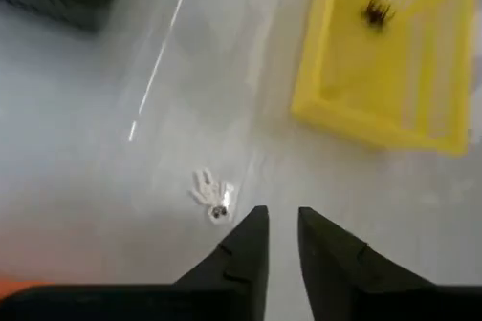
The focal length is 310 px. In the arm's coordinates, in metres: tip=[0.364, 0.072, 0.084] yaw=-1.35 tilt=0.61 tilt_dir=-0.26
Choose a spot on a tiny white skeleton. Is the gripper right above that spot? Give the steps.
Tiny white skeleton: pixel (211, 192)
Where the gripper would land: (228, 223)
Offset right in the image ≈ -0.011 m
Offset up in the image ≈ 0.019 m
Image right, in the arm's axes = (cos(yaw), sin(yaw)) = (cos(-1.35), sin(-1.35)) = (0.219, -0.976)
Image up, in the arm's axes = (-sin(yaw), cos(yaw)) = (0.976, 0.219)
Move = offset right × image right + offset up × image up = -0.011 × (0.219, -0.976) + 0.019 × (0.976, 0.219) = (0.016, 0.015) m
Target = tip + move = (0.364, 0.072) + (0.016, 0.015) = (0.380, 0.087) m
Distance to move = √(0.016² + 0.015²) = 0.022 m
Lined up (within 0.02 m)? 0.022 ≥ 0.02, so no
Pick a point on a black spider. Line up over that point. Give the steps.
Black spider: pixel (378, 15)
Where the gripper would land: (228, 223)
Offset right in the image ≈ 0.121 m
Offset up in the image ≈ 0.169 m
Image right, in the arm's axes = (cos(yaw), sin(yaw)) = (cos(-1.35), sin(-1.35)) = (0.219, -0.976)
Image up, in the arm's axes = (-sin(yaw), cos(yaw)) = (0.976, 0.219)
Move = offset right × image right + offset up × image up = 0.121 × (0.219, -0.976) + 0.169 × (0.976, 0.219) = (0.191, -0.081) m
Target = tip + move = (0.364, 0.072) + (0.191, -0.081) = (0.555, -0.009) m
Distance to move = √(0.191² + (-0.081)²) = 0.207 m
Lined up before moving (within 0.02 m)? 0.207 ≥ 0.02, so no
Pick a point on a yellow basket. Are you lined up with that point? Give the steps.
Yellow basket: pixel (382, 92)
Where the gripper would land: (228, 223)
Offset right in the image ≈ 0.121 m
Offset up in the image ≈ 0.103 m
Image right, in the arm's axes = (cos(yaw), sin(yaw)) = (cos(-1.35), sin(-1.35)) = (0.219, -0.976)
Image up, in the arm's axes = (-sin(yaw), cos(yaw)) = (0.976, 0.219)
Move = offset right × image right + offset up × image up = 0.121 × (0.219, -0.976) + 0.103 × (0.976, 0.219) = (0.127, -0.096) m
Target = tip + move = (0.364, 0.072) + (0.127, -0.096) = (0.491, -0.024) m
Distance to move = √(0.127² + (-0.096)²) = 0.159 m
Lined up (within 0.02 m)? 0.159 ≥ 0.02, so no
